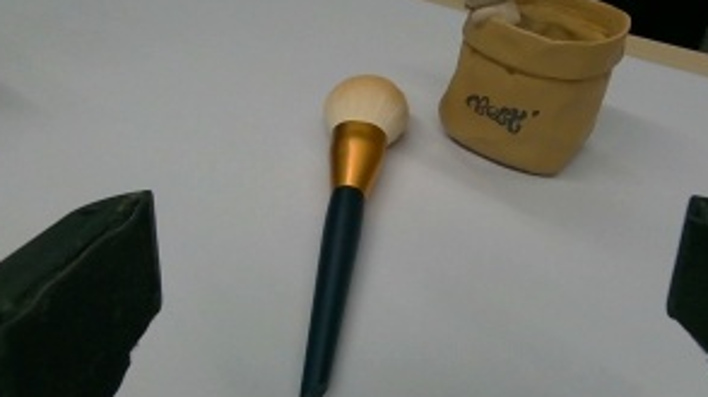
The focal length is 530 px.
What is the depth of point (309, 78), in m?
0.36
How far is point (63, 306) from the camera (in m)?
0.06
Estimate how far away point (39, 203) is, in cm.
26.0
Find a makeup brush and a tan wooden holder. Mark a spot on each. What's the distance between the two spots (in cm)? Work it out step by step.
Makeup brush: pixel (367, 102), depth ~ 27.8 cm
Tan wooden holder: pixel (526, 90), depth ~ 25.0 cm
Difference in the image plane ~ 7.6 cm
Depth difference = 27.8 - 25.0 = 2.8 cm
Straight-line distance = sqrt(difference in the image plane**2 + depth difference**2) = sqrt(7.6**2 + 2.8**2) = 8.1 cm
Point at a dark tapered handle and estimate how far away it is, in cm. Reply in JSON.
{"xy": [345, 210], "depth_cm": 22.9}
